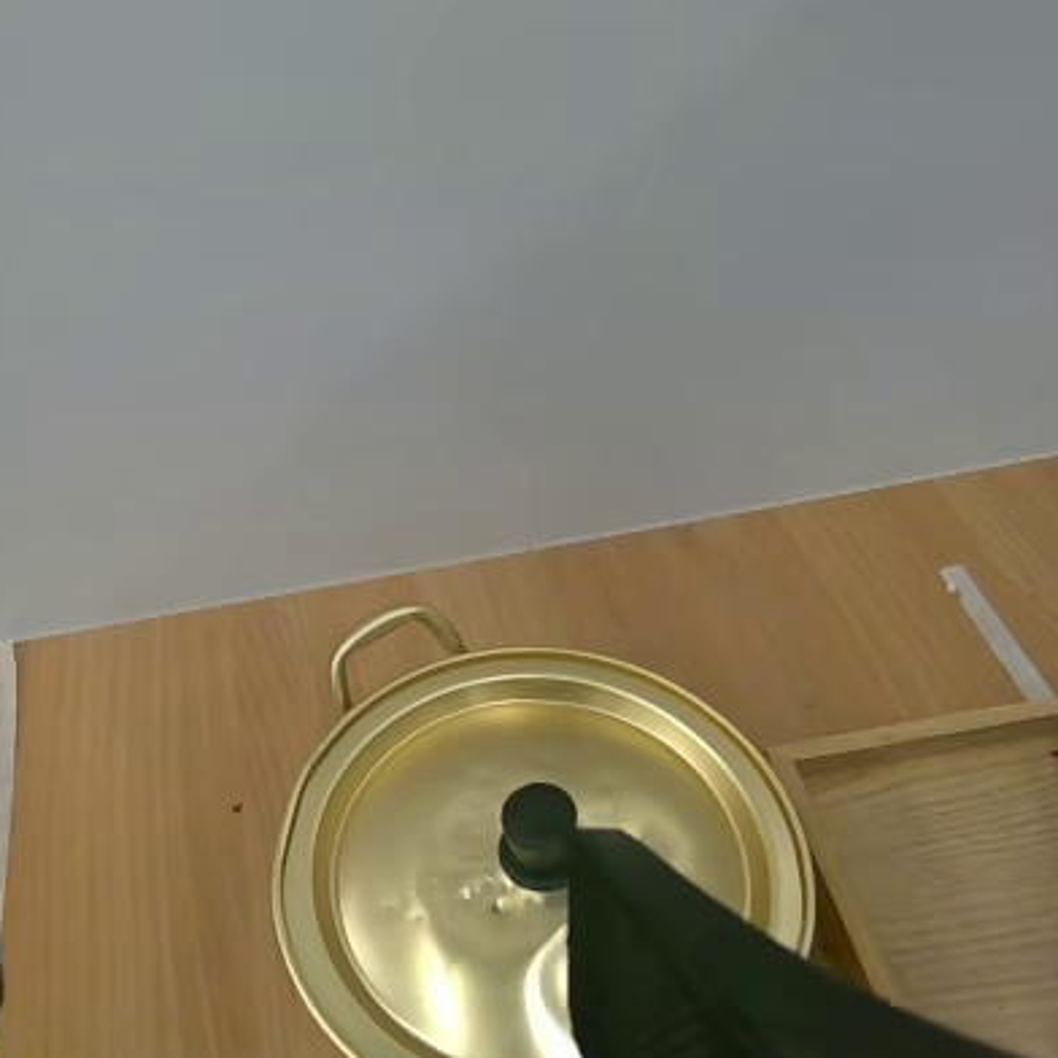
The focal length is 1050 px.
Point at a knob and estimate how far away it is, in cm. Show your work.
Location: (535, 829)
Edge pixels: (532, 888), (543, 784)
Size in the image = sqrt((543 - 532)**2 + (888 - 784)**2) = 105 px
Actual size ~ 3.4 cm
Distance from the camera = focal length * actual size / size in the image = 1050 * 3.4 / 105 = 34.0 cm
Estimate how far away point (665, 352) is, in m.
0.447
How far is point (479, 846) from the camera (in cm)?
34.1
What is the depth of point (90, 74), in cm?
32.8
